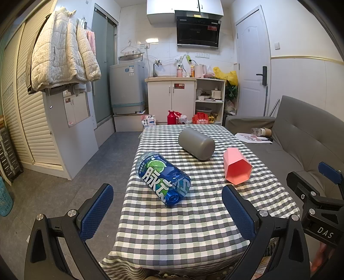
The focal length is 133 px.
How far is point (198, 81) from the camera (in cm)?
192.3
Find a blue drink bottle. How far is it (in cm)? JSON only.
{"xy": [164, 178], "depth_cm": 22.0}
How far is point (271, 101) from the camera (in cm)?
110.0
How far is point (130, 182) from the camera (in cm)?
29.4
